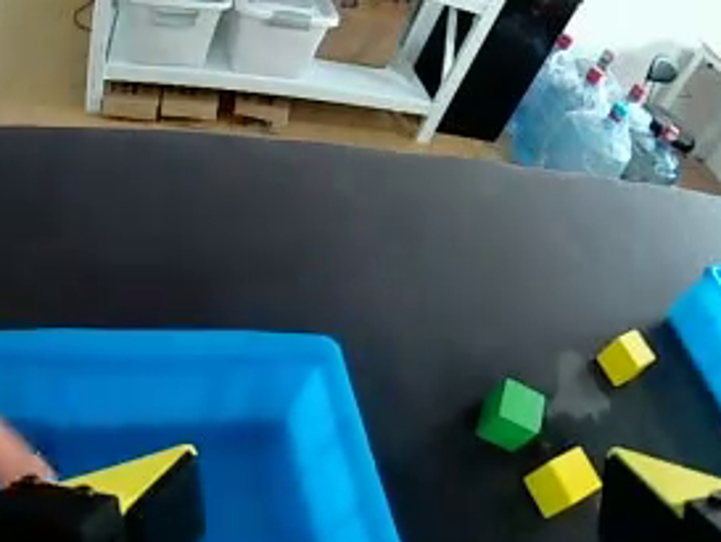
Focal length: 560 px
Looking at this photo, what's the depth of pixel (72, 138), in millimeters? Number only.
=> 364
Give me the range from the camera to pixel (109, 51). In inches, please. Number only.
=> 53.9
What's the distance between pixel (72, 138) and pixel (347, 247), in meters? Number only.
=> 0.222
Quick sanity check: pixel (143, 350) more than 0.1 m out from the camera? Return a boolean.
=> true
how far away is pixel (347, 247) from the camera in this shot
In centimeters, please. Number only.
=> 39.8
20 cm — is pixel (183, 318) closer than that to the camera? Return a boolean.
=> false
